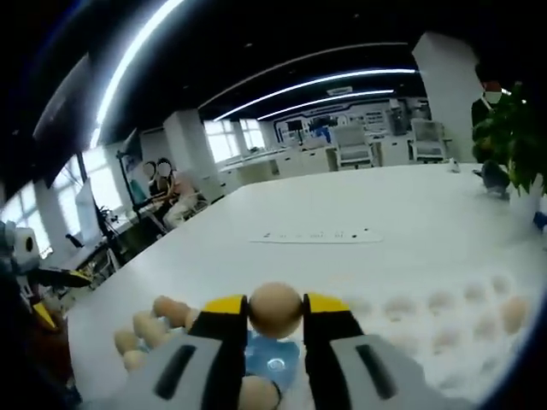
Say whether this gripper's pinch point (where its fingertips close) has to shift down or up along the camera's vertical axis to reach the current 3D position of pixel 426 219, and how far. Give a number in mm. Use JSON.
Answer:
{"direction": "up", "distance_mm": 38}

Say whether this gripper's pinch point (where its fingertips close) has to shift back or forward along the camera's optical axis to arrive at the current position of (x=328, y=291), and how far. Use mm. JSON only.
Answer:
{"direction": "forward", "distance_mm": 95}

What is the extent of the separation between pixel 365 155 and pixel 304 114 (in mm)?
4441

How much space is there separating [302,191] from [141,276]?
0.624 metres

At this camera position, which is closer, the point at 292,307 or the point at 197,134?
the point at 292,307

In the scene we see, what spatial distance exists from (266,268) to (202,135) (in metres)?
4.643

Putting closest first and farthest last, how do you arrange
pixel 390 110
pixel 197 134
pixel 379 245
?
pixel 379 245 < pixel 197 134 < pixel 390 110

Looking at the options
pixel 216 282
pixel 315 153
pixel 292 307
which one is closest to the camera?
pixel 292 307

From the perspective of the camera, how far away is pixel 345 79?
4.194m

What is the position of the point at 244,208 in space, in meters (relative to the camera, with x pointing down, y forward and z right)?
(-0.010, 0.672, -0.120)

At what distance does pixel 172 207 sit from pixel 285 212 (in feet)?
6.687

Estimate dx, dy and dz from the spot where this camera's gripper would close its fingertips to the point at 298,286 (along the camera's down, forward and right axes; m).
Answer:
(0.056, 0.121, 0.023)

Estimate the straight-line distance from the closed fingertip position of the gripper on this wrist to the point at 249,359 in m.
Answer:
0.100

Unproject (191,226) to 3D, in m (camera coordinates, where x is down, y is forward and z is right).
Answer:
(0.060, 0.651, -0.333)

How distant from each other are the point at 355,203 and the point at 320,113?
6.577m

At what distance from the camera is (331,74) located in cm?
338.2

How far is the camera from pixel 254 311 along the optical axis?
96 mm

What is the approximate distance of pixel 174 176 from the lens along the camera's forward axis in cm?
203.4

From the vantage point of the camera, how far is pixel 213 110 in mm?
4707

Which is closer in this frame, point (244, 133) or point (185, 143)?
point (185, 143)

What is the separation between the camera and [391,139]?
6.236 feet

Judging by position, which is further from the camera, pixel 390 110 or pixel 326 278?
pixel 390 110

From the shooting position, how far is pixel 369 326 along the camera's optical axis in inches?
5.84

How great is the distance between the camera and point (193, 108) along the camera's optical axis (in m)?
3.711

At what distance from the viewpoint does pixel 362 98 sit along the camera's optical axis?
498.1cm

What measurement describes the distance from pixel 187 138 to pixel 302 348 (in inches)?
176.31

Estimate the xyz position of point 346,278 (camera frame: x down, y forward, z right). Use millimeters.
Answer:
(97, 235, 103)
